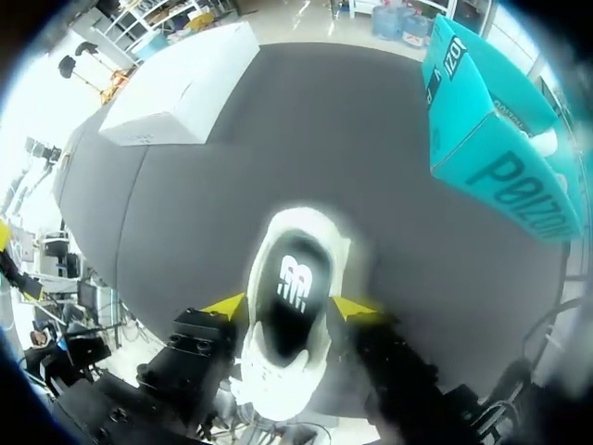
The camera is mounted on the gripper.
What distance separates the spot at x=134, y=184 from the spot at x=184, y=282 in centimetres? About 27.2 cm.
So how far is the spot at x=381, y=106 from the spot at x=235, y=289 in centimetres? About 35.9 cm.
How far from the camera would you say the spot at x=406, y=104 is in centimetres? About 24.0 cm.
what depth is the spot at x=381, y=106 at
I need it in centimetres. About 24.9 cm.
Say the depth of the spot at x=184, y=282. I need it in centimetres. About 27.4 cm.
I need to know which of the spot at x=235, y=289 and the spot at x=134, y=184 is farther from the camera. The spot at x=134, y=184.
